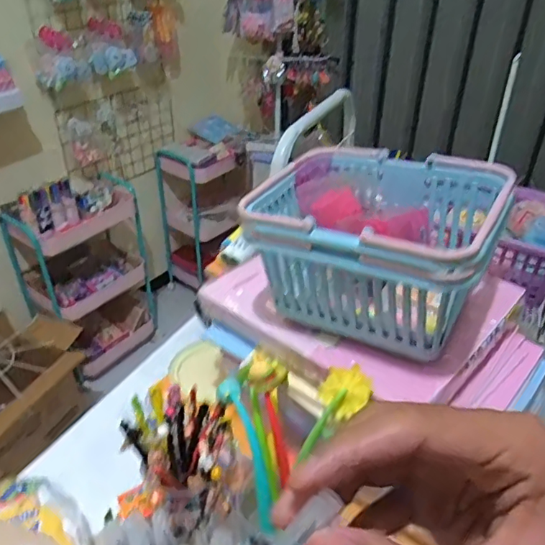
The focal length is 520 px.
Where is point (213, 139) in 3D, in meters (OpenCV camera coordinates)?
(-0.243, -0.550, 2.150)

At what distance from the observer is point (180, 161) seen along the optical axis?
6.552 ft

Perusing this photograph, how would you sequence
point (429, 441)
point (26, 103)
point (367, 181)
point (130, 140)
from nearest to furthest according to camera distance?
1. point (429, 441)
2. point (367, 181)
3. point (26, 103)
4. point (130, 140)

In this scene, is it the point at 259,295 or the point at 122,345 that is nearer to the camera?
the point at 259,295

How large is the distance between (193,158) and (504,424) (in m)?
1.892

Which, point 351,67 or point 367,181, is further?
point 351,67

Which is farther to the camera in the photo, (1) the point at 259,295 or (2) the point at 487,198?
(1) the point at 259,295

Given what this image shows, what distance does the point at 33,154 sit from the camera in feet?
5.714

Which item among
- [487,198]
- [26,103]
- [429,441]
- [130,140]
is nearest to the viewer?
[429,441]

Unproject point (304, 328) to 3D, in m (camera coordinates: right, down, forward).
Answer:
(0.024, 0.043, 0.391)

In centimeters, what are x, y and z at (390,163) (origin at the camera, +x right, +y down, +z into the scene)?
(9.0, -8.3, 39.5)

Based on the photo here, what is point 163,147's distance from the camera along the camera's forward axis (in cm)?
209.0

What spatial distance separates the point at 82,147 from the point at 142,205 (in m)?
0.417

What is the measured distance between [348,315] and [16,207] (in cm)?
148.3

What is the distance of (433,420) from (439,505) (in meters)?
0.063

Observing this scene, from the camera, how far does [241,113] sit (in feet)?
7.644

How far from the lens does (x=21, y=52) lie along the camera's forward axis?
1609 millimetres

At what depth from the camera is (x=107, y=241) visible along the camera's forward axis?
1977 mm

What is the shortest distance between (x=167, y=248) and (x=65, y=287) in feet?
1.969

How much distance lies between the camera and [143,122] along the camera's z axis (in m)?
1.983

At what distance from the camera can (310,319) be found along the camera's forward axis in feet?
1.236

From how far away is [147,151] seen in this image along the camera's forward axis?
2.032 meters

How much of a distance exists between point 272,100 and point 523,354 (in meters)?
1.700
